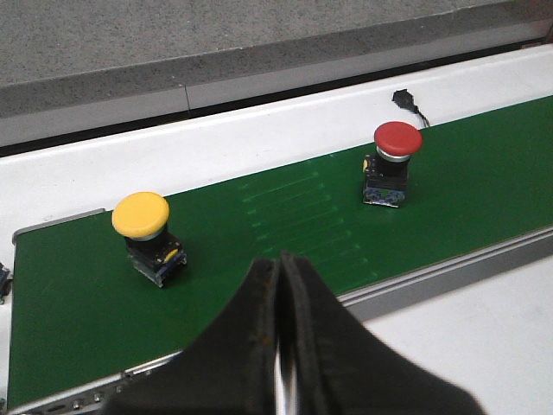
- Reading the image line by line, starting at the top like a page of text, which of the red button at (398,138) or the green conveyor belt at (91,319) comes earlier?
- The red button.
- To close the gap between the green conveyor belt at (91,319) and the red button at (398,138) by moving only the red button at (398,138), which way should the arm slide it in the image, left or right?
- Left.
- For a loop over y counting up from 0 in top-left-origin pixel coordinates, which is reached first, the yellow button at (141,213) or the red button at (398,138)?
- The red button.
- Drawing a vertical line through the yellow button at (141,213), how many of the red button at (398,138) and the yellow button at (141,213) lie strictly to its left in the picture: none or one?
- None.
